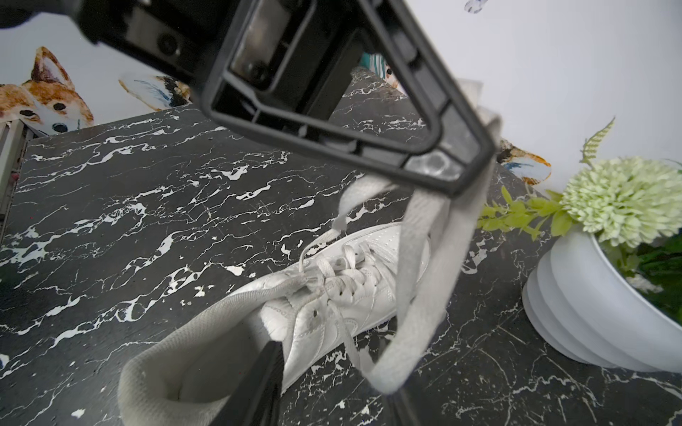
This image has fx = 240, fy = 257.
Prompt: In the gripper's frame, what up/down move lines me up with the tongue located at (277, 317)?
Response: Down: 5.1 cm.

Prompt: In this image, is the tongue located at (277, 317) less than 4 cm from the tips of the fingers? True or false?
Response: False.

